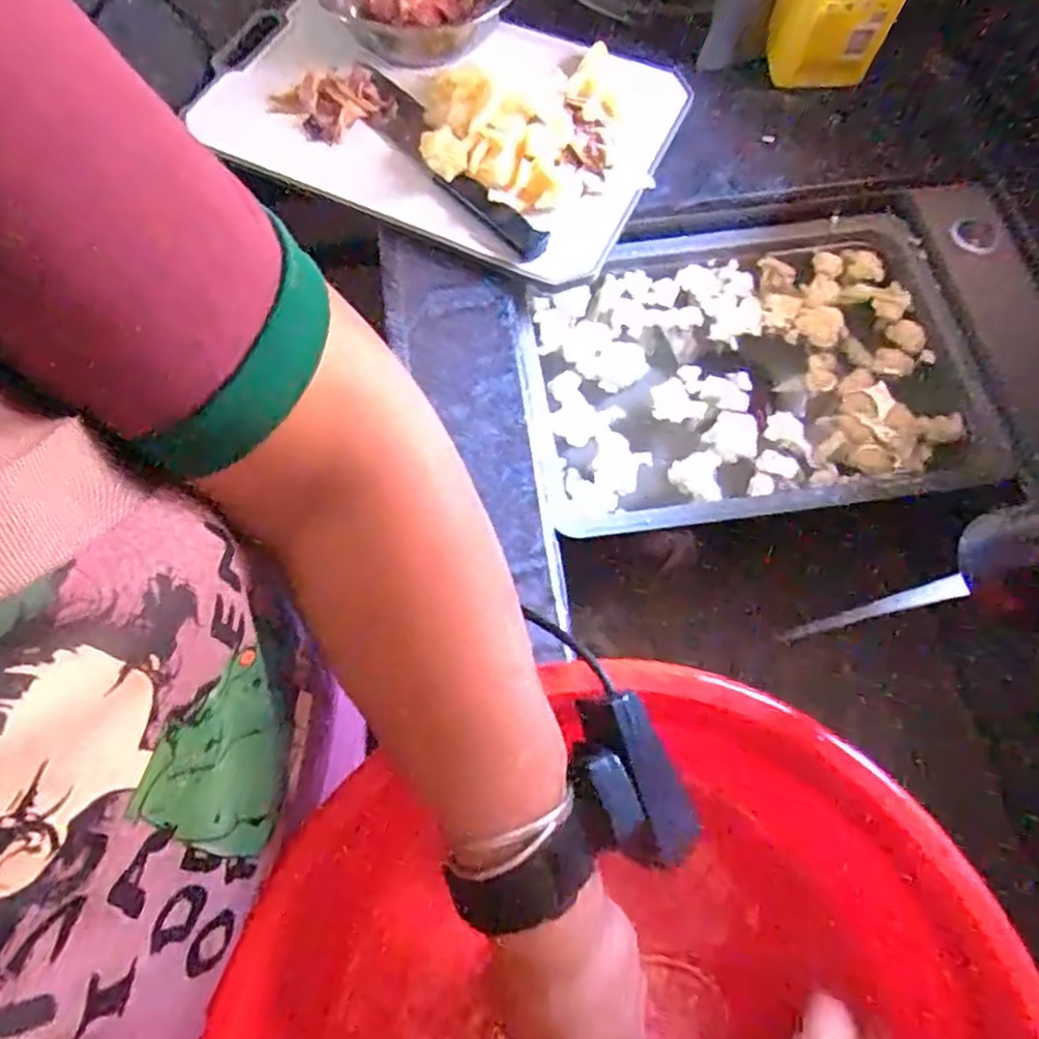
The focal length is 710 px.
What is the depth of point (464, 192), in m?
0.56
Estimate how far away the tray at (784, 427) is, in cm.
56.0
